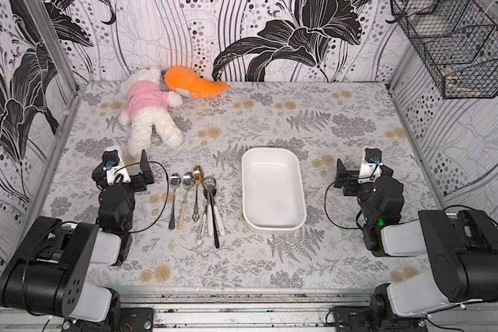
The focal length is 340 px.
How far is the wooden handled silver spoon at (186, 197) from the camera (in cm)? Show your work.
Opposite edges: (184, 223), (189, 171)
Physical size ≈ 14.5 cm
Apparent size = sqrt((189 - 184)^2 + (223 - 171)^2) = 52 px
Depth = focal length * physical size / apparent size = 340 * 14.5 / 52 = 94.8 cm
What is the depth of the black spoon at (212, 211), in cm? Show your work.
Opposite edges: (209, 176), (214, 246)
Physical size ≈ 19.8 cm
Apparent size = sqrt((214 - 209)^2 + (246 - 176)^2) = 70 px
Depth = focal length * physical size / apparent size = 340 * 19.8 / 70 = 96.2 cm
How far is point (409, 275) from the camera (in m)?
0.819
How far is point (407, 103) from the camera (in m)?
1.209
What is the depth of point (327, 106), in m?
1.175
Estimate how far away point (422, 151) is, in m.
1.106
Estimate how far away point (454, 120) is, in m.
0.970
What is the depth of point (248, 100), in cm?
119.6
